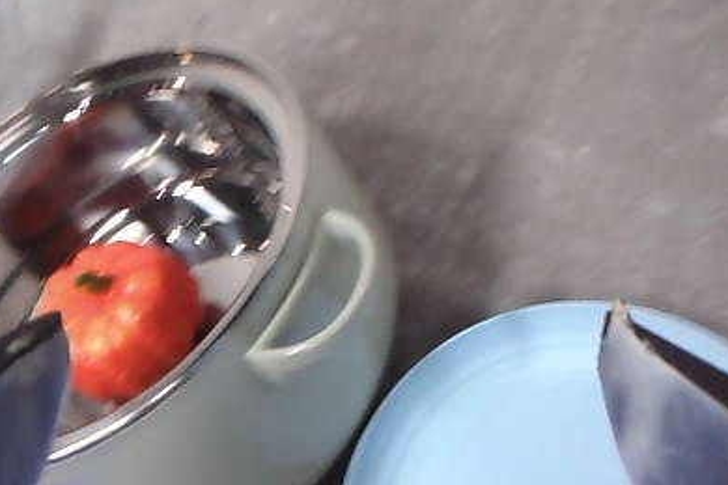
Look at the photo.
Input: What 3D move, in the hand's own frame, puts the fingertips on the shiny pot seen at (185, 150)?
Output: Left 3.2 inches, down 3.3 inches, forward 12.7 inches.
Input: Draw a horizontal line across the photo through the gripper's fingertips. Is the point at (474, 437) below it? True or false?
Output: True.
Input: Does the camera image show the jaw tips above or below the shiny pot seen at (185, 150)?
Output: Below.
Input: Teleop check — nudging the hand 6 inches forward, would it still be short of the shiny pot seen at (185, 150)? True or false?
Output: True.
